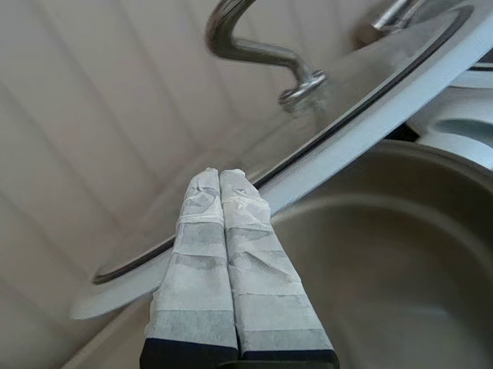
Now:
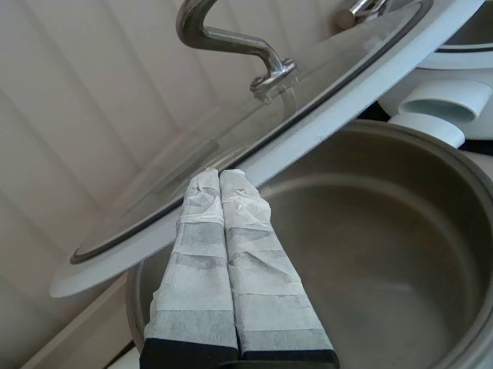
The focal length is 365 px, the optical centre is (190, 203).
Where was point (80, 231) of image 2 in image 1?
[99, 249]
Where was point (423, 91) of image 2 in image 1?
[455, 110]
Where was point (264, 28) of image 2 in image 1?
[286, 44]
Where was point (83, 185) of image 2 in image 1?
[102, 203]
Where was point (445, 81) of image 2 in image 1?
[478, 100]
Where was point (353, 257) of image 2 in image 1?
[381, 281]
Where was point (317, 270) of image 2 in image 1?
[344, 294]
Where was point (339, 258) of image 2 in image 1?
[367, 281]
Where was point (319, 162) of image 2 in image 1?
[345, 182]
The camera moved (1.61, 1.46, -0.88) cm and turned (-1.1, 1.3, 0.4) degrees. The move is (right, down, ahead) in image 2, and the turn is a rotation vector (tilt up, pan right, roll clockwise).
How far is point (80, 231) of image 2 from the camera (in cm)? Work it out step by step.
In image 1: (99, 249)
Lens distortion: small
With the camera's turn undone = (99, 249) rotated by (1.1, -1.3, -0.4) degrees = (91, 243)
Shift in y = 243 − 231 = 12 px
Pixels from centre = 243 − 203 = 40 px
Depth = (focal length × move down − pixels from centre × move ahead) / shift = (365 × 1.46 − 40 × (-0.88)) / 12 = (532.9 − (-35.2)) / 12 = 568.1 / 12 = 47.3 cm
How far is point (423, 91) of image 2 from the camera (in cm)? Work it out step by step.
In image 1: (455, 110)
Lens distortion: small
With the camera's turn undone = (455, 110) rotated by (1.1, -1.3, -0.4) degrees = (443, 102)
Shift in x = 443 − 423 = 20 px
Pixels from centre = 443 − 190 = 253 px
Depth = (focal length × move right − pixels from centre × move ahead) / shift = (365 × 1.61 − 253 × (-0.88)) / 20 = (587.65 − (-222.64)) / 20 = 810.29 / 20 = 40.5 cm
